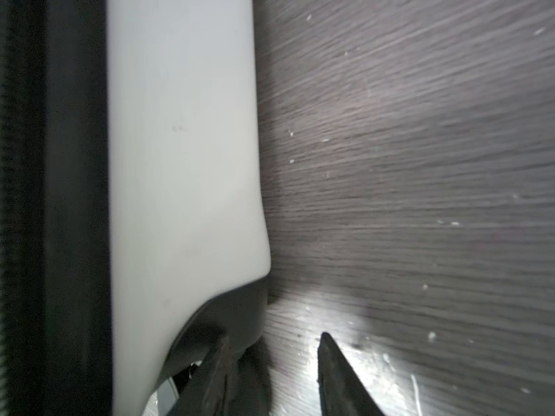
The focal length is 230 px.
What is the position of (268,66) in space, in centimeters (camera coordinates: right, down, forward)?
(-0.6, -8.0, 14.1)

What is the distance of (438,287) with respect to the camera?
0.09 m

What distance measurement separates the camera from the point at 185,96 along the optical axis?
0.10 meters

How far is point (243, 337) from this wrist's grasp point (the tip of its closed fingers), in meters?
0.02

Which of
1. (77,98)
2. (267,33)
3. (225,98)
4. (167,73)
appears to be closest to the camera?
(77,98)

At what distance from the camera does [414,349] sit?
0.09m

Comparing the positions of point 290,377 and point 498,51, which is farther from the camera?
point 290,377

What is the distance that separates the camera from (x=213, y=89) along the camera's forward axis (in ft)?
0.36

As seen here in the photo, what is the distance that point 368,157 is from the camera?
0.10 meters

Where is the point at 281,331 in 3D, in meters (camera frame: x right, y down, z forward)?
(0.002, 0.065, 0.131)

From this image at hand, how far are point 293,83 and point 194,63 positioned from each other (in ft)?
0.18

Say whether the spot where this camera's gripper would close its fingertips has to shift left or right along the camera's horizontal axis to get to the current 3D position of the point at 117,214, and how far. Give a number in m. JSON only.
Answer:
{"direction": "left", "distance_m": 0.050}

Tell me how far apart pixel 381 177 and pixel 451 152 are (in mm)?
25

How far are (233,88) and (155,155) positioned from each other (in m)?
0.06

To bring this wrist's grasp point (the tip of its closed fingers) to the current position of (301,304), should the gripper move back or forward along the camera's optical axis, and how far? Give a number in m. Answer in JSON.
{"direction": "forward", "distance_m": 0.030}

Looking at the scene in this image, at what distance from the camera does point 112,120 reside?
74 mm

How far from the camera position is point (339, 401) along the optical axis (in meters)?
0.07

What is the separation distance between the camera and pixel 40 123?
2.39 inches

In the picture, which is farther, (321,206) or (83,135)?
(321,206)

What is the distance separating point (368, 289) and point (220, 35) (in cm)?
13.4

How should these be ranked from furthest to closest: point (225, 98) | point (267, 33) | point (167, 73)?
1. point (267, 33)
2. point (225, 98)
3. point (167, 73)

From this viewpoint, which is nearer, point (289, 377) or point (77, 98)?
point (77, 98)

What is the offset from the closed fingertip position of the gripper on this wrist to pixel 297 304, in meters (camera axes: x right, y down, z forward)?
(0.012, -0.002, 0.032)

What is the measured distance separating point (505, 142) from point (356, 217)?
0.06m

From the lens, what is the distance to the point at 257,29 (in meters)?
0.15

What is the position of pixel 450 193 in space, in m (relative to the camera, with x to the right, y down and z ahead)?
(0.064, -0.005, 0.087)

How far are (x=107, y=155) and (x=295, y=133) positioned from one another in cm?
8.7
